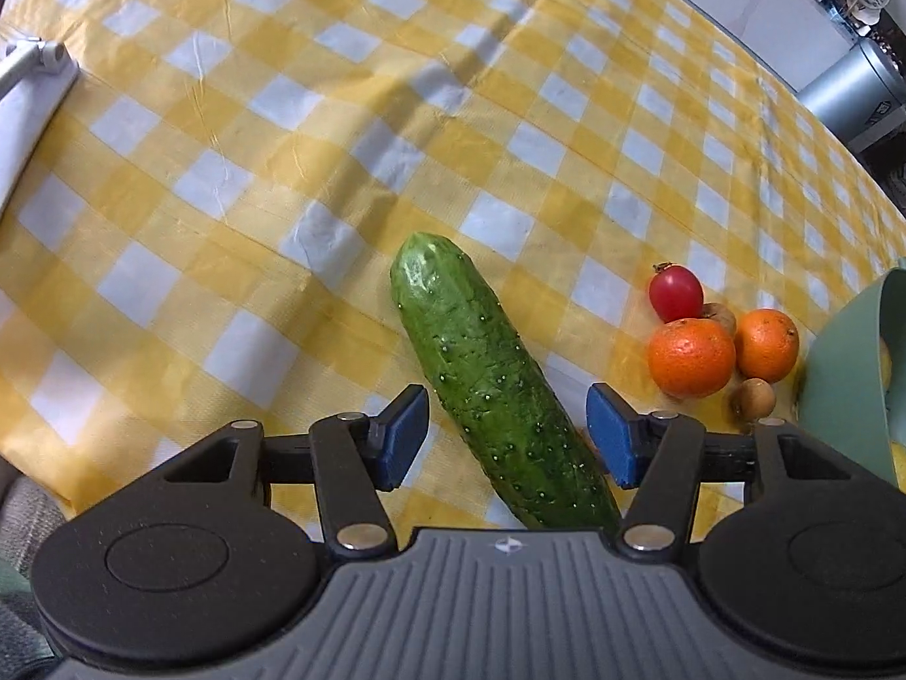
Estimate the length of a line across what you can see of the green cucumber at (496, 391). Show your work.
Physical size ≈ 3.6 cm
Edges: (453, 418), (538, 367)
Size in pixels = sqrt((538 - 453)^2 + (418 - 367)^2) = 99 px
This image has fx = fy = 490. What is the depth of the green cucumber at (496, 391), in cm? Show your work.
Depth = focal length * physical size / size in pixels = 490 * 3.6 / 99 = 17.8 cm
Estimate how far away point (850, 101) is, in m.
1.212
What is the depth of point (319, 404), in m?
0.171
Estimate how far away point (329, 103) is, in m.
0.219
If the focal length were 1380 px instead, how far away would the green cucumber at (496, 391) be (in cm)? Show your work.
Depth = focal length * physical size / size in pixels = 1380 * 3.6 / 99 = 50.2 cm
